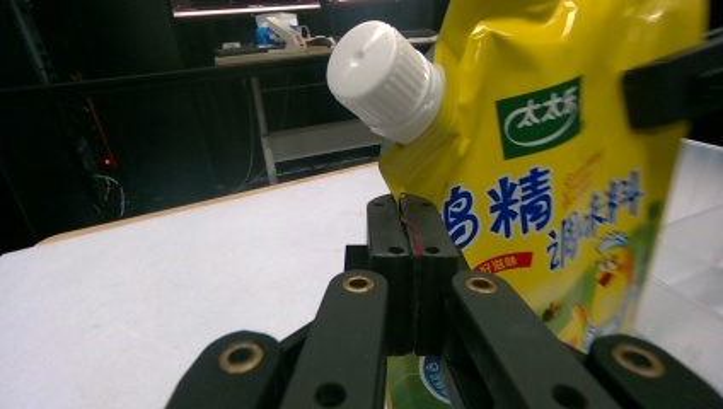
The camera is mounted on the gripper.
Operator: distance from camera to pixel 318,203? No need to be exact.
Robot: 454 millimeters.
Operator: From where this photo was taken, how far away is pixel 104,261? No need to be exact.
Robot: 375 millimeters.
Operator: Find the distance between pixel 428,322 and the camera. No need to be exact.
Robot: 81 millimeters.
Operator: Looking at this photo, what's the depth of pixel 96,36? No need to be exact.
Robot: 1472 millimeters.
